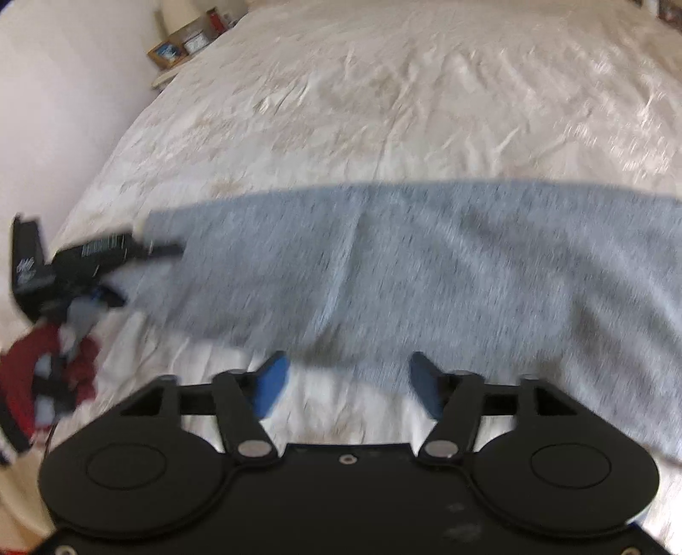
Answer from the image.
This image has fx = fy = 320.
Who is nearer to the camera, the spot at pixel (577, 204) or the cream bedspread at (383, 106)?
The spot at pixel (577, 204)
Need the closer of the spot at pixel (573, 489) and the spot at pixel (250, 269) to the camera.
The spot at pixel (573, 489)
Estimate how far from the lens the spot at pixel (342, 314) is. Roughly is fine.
0.23 metres
